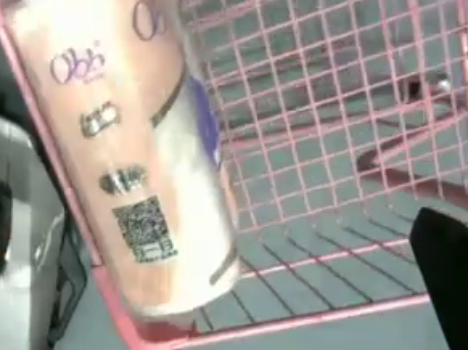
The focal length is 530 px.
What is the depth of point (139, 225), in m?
0.30
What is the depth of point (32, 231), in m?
0.87
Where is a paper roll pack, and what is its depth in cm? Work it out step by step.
Pixel: (134, 148)
Edges: (64, 163), (201, 120)
Apparent size = √((201 − 64)² + (163 − 120)²) = 144 px
Actual size ≈ 8.3 cm
Depth = focal length × actual size ÷ apparent size = 530 × 8.3 ÷ 144 = 30.5 cm
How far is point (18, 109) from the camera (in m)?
1.00
